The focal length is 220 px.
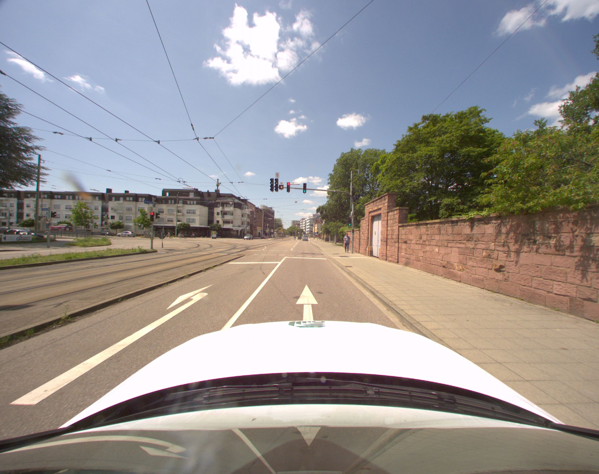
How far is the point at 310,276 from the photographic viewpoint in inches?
320

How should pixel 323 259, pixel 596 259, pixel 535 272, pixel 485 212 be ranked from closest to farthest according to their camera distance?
pixel 596 259, pixel 535 272, pixel 485 212, pixel 323 259

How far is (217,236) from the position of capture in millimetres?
71405

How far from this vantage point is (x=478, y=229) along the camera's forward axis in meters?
6.13

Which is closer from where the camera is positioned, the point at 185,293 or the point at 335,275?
the point at 185,293

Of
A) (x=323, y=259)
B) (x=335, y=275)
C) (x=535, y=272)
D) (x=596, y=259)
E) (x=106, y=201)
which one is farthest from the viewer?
(x=106, y=201)

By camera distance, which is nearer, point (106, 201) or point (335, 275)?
point (335, 275)

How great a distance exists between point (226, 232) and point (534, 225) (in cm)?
7724

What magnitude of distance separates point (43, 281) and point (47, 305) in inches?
132

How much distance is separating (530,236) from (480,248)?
53.5 inches

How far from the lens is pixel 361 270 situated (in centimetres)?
882

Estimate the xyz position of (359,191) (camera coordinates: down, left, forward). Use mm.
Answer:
(-5407, -7037, 28017)

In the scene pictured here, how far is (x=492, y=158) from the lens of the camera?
4.97 metres

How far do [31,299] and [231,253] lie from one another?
12.4 metres

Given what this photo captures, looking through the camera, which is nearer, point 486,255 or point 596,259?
point 596,259

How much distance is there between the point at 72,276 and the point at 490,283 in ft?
40.6

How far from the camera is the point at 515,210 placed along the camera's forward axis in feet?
15.8

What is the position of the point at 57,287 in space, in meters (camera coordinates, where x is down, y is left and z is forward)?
(1.35, 6.47, 5.89)

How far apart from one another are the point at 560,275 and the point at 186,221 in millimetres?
77757

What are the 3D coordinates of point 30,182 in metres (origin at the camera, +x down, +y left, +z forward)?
(-6.24, 32.21, 26.43)

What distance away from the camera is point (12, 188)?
26456 mm

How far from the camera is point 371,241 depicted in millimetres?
16372

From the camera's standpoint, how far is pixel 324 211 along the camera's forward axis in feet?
101
